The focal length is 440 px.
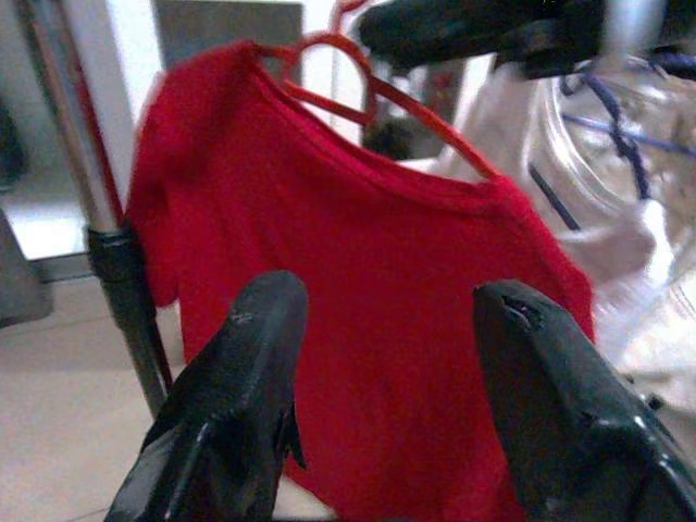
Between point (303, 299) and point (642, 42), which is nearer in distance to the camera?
point (303, 299)

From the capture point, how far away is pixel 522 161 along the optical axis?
1.323 feet

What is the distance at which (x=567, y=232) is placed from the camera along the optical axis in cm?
39.8

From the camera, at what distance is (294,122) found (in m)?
0.27

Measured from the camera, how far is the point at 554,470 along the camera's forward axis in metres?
0.06

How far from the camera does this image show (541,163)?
0.40 meters

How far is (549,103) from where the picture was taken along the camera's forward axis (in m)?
0.38

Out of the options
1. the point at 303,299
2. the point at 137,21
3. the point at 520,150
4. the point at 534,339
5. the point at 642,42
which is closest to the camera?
the point at 534,339

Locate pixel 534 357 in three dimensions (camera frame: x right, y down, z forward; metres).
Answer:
(0.029, 0.015, 0.069)

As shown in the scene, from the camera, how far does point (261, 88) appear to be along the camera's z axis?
0.932ft

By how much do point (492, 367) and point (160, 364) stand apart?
0.30 meters

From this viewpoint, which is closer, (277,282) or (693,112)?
(277,282)

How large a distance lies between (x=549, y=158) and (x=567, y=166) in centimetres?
1.7

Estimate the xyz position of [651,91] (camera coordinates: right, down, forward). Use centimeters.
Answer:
(31.2, -17.5, 44.7)

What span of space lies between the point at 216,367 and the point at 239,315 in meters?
0.01

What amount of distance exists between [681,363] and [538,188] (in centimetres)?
26.8

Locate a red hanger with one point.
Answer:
[359, 91]

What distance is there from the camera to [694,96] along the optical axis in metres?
0.43
